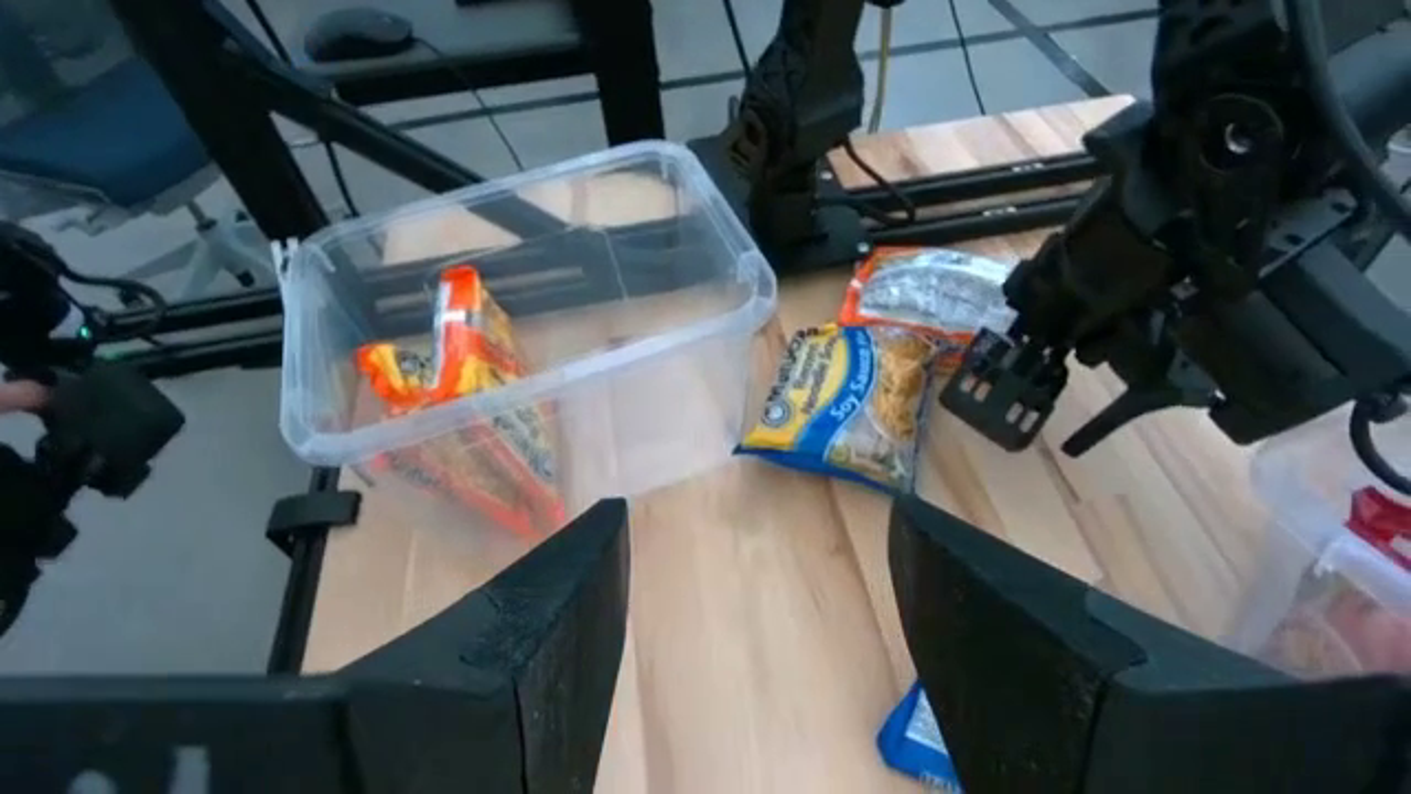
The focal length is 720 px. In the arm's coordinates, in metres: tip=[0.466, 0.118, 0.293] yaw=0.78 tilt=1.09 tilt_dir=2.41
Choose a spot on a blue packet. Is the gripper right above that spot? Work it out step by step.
Blue packet: at (909, 737)
Going straight down, the gripper lands: below the picture
Offset right in the picture: about 0.065 m
Offset up in the picture: about 0.053 m
Picture right, in the arm's axes = (cos(yaw), sin(yaw)) = (cos(0.78), sin(0.78)) = (0.711, 0.703)
Picture up, in the arm's axes = (-sin(yaw), cos(yaw)) = (-0.703, 0.711)
Move = offset right * picture right + offset up * picture up = 0.065 * (0.711, 0.703) + 0.053 * (-0.703, 0.711) = (0.009, 0.083) m
Target = tip + move = (0.466, 0.118) + (0.009, 0.083) = (0.475, 0.201) m
Length of the move = sqrt(0.009^2 + 0.083^2) = 0.083 m
Lined up (within 0.02 m)? 0.083 >= 0.02, so no
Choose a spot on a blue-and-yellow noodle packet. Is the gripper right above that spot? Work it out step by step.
Blue-and-yellow noodle packet: at (845, 404)
Going straight down, the gripper lands: below the picture
Offset right in the picture: about 0.055 m
Offset up in the picture: about 0.236 m
Picture right, in the arm's axes = (cos(yaw), sin(yaw)) = (cos(0.78), sin(0.78)) = (0.711, 0.703)
Picture up, in the arm's axes = (-sin(yaw), cos(yaw)) = (-0.703, 0.711)
Move = offset right * picture right + offset up * picture up = 0.055 * (0.711, 0.703) + 0.236 * (-0.703, 0.711) = (-0.127, 0.206) m
Target = tip + move = (0.466, 0.118) + (-0.127, 0.206) = (0.339, 0.324) m
Length of the move = sqrt((-0.127)^2 + 0.206^2) = 0.242 m
Lined up (within 0.02 m)? 0.242 >= 0.02, so no
